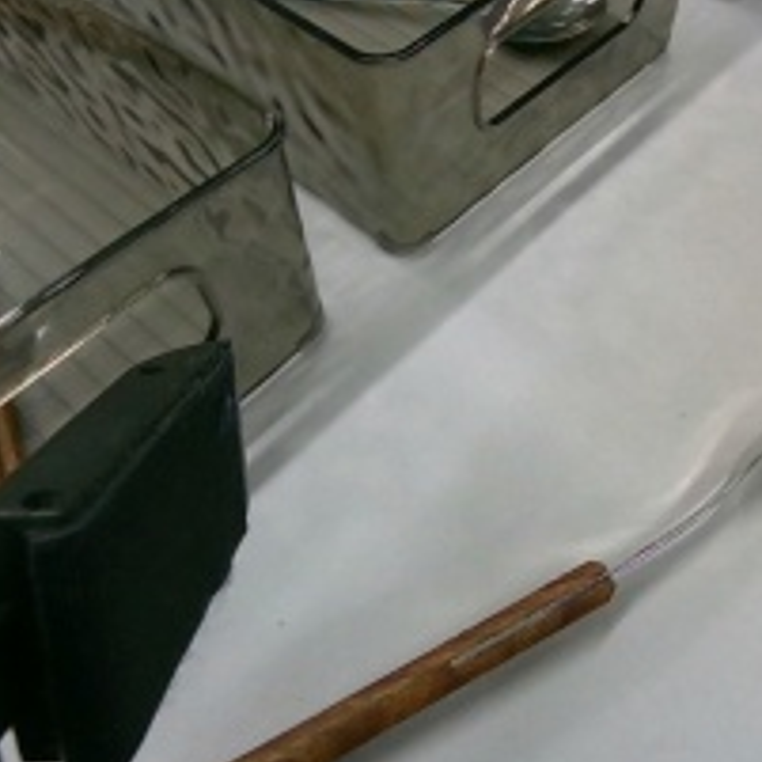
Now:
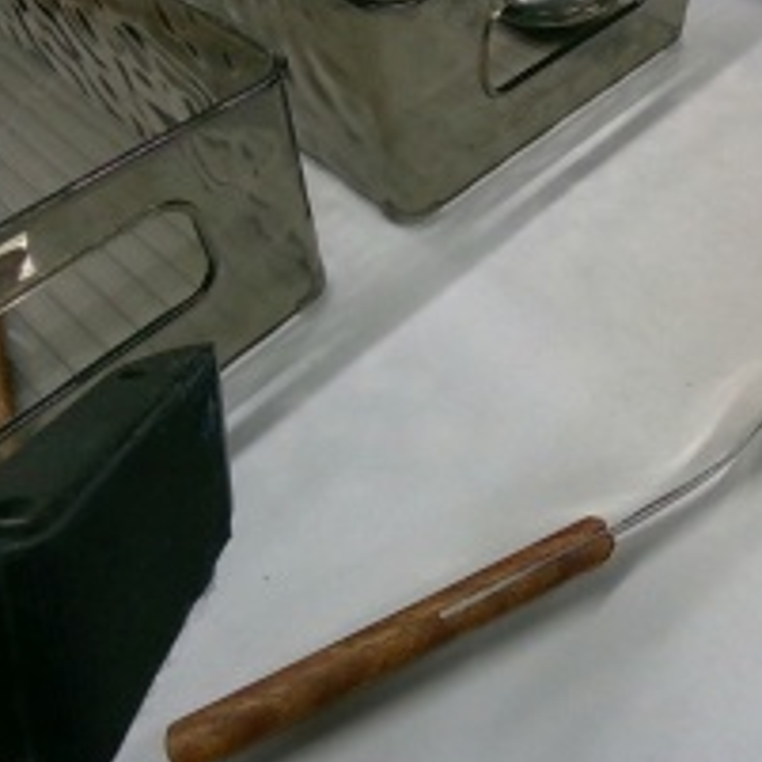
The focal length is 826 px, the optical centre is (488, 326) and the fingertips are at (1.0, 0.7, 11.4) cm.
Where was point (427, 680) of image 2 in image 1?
[438, 724]
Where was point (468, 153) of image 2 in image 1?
[461, 182]
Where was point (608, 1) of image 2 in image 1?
[596, 15]
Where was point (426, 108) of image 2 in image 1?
[420, 145]
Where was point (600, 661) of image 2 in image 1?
[603, 699]
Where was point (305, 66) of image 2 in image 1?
[296, 102]
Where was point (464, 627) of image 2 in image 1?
[474, 674]
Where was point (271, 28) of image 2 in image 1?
[262, 65]
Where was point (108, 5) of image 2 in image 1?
[96, 47]
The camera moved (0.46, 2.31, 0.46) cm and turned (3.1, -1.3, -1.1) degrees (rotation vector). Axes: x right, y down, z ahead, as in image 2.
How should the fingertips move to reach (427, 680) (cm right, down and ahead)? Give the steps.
In image 1: (438, 724)
Lens distortion: small
With the camera's turn undone = (438, 724) rotated by (-3.1, 1.3, 1.1) degrees = (447, 779)
Parallax in y = 779 - 680 = 99 px
Pixels from centre = 779 - 326 = 453 px
Depth = (focal length × move down - pixels from centre × move ahead) / parallax = (826 × 2.31 - 453 × 0.46) / 99 = (1908.06 - 208.38) / 99 = 1699.68 / 99 = 17.2 cm
Right of the camera = (x - centre x) × depth / focal length = (427 - 488) × 17.2 / 826 = -1.3 cm
Down from the camera = (y - centre y) × depth / focal length = (680 - 326) × 17.2 / 826 = 7.4 cm
Offset = (right, down, depth) - fingertips = (-1.3, 7.4, 17.2) - (1.0, 0.7, 11.4) = (-2.3, 6.7, 5.8) cm
Would closing now pinch that exact spot? no
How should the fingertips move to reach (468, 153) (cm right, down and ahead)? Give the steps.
In image 1: (461, 182)
Lens distortion: small
With the camera's turn undone = (461, 182) rotated by (-3.1, 1.3, 1.1) degrees = (482, 227)
Parallax in y = 227 - 153 = 74 px
Pixels from centre = 227 - 326 = -99 px
Depth = (focal length × move down - pixels from centre × move ahead) / parallax = (826 × 2.31 - (-99) × 0.46) / 74 = (1908.06 - (-45.54)) / 74 = 1953.6 / 74 = 26.4 cm
Right of the camera = (x - centre x) × depth / focal length = (468 - 488) × 26.4 / 826 = -0.6 cm
Down from the camera = (y - centre y) × depth / focal length = (153 - 326) × 26.4 / 826 = -5.5 cm
Offset = (right, down, depth) - fingertips = (-0.6, -5.5, 26.4) - (1.0, 0.7, 11.4) = (-1.6, -6.2, 15.0) cm
Would closing now pinch that exact spot? no
